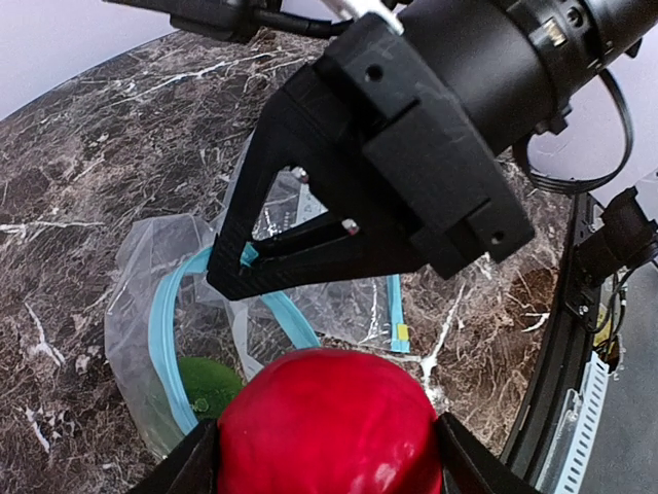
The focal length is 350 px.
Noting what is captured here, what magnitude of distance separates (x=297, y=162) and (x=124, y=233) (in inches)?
10.23

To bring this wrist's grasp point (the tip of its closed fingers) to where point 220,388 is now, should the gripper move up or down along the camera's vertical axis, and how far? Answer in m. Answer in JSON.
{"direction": "down", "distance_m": 0.041}

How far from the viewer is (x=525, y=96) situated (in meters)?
0.080

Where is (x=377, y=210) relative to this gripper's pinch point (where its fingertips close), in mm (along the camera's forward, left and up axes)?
(10, -14, 65)

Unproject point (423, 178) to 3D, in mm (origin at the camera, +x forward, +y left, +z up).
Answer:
(73, -22, 15)

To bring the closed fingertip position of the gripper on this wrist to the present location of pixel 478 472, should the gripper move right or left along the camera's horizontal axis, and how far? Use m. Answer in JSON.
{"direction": "right", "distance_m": 0.031}

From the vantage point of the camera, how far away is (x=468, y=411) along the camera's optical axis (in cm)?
27.3

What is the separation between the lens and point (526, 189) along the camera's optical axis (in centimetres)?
46.6

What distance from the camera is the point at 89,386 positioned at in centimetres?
21.7

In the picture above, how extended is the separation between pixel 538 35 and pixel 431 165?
0.175ft

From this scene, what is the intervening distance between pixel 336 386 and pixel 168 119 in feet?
1.296

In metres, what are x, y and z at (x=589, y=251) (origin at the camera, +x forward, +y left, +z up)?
(0.373, -0.357, -0.004)

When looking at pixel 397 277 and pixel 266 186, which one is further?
pixel 397 277

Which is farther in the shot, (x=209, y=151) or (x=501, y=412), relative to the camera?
(x=209, y=151)

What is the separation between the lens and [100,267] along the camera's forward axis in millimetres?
269

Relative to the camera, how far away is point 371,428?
0.245 ft

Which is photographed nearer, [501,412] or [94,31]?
[501,412]

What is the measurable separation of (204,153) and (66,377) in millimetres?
260

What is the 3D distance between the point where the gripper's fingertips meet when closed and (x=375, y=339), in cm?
20.5

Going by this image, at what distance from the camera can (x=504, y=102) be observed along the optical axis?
80 mm

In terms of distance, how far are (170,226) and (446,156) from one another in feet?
0.927

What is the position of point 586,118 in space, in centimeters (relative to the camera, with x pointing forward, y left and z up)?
(45.1, -45.2, 21.9)

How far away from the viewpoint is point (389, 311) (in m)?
0.308

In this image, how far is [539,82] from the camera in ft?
0.253

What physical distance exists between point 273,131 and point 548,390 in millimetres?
374

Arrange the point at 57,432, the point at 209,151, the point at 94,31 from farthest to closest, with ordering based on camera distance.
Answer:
the point at 94,31 > the point at 209,151 > the point at 57,432

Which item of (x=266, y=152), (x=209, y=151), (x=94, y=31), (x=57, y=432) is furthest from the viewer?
(x=94, y=31)
